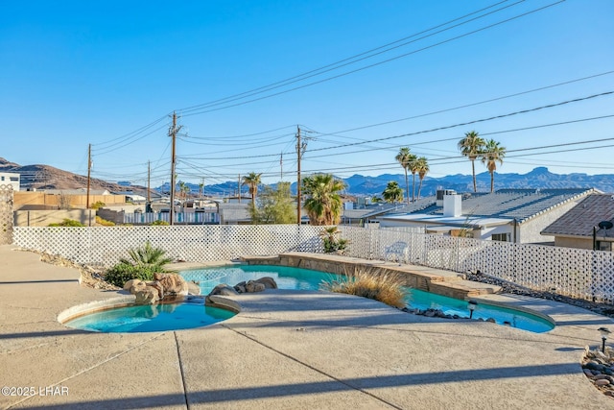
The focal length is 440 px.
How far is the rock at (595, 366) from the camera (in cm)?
542.4
